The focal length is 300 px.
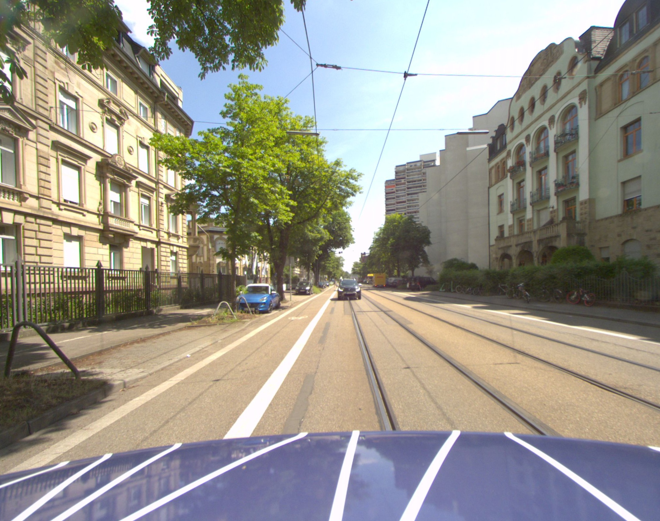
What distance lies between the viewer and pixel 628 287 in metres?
13.7

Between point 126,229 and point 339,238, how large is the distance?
3761 centimetres

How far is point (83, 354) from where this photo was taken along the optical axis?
715 centimetres

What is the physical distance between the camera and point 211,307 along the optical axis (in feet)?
59.3

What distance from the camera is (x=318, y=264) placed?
51709 mm

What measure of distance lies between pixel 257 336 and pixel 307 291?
77.7 ft

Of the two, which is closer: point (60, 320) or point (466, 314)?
point (60, 320)

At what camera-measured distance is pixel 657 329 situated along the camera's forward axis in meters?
7.71

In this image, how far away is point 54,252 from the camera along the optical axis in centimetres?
1622

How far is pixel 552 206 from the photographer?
2275 cm

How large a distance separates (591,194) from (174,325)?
25932 mm

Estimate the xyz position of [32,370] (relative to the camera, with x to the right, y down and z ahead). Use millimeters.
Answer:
(-5570, 2098, 6004)

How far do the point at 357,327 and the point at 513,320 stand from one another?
5852mm

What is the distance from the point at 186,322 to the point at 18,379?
6.82m

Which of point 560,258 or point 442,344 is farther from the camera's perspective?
point 560,258

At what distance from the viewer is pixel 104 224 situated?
19.3 meters

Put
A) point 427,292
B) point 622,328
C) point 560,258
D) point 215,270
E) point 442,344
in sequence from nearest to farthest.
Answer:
point 442,344 → point 622,328 → point 560,258 → point 427,292 → point 215,270

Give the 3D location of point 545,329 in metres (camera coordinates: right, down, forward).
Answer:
(6.61, 2.11, 8.36)

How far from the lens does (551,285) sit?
15152 mm

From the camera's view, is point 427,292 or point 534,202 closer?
point 534,202

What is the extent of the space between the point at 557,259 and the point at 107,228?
87.5 feet

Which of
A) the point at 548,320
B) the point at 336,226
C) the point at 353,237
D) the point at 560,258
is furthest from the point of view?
the point at 353,237

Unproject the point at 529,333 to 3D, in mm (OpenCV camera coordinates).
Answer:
(5718, 2075, 7821)
